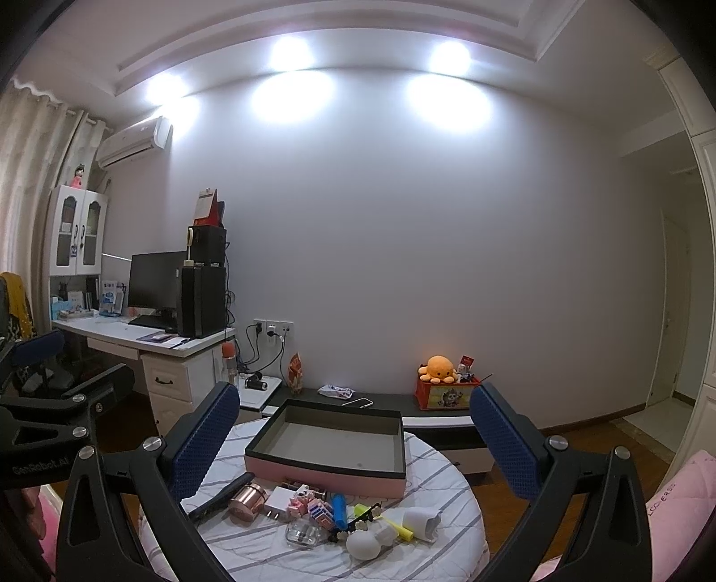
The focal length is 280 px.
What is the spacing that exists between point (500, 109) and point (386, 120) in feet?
2.83

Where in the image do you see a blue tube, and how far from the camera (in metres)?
[339,510], 0.321 metres

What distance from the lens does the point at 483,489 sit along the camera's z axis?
113.6cm

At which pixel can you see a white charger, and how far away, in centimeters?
(280,501), 33.9 centimeters

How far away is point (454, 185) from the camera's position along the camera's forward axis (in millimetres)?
1436

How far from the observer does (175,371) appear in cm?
104.4

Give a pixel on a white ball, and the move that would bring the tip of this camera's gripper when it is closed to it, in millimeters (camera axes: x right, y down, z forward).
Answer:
(363, 544), offset (12, 268, 128)

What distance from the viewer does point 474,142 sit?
1.40m

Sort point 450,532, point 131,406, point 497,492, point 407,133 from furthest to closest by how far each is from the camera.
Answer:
1. point 131,406
2. point 407,133
3. point 497,492
4. point 450,532

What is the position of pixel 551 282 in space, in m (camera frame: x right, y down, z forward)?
(1.298, -0.158, 1.459)

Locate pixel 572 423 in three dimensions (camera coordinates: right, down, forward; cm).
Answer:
(176.3, 93.2, 153.8)

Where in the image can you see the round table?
(268,550)

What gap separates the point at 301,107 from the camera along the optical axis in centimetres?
142.3

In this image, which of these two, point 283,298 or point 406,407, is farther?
point 283,298

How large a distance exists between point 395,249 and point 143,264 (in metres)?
1.60

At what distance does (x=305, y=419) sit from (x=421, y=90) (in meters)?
1.95

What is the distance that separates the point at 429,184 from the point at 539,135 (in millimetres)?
1047

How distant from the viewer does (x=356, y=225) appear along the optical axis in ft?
4.87

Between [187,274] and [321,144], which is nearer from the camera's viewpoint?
[187,274]

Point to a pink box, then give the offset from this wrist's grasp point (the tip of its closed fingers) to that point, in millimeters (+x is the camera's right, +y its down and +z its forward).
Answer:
(327, 476), offset (-42, 242, 263)

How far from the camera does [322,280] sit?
152.4 centimetres

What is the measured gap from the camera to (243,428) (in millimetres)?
567

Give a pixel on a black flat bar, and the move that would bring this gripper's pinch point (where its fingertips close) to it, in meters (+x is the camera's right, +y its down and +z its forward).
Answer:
[221,494], offset (-0.198, 0.245, 0.180)
